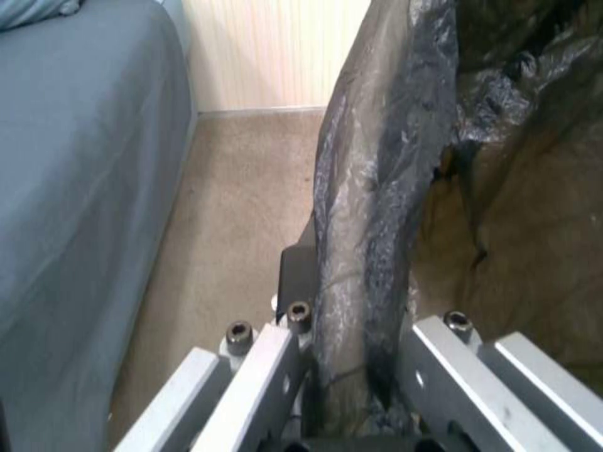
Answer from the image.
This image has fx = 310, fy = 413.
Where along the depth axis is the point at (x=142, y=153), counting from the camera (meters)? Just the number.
0.482

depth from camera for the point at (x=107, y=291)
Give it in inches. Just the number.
15.3

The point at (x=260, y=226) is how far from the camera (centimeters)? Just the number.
68.4

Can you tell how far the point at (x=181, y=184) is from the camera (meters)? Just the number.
0.762

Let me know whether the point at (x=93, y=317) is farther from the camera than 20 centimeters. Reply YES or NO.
YES.

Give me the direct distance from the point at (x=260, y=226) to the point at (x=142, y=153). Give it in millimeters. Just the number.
272

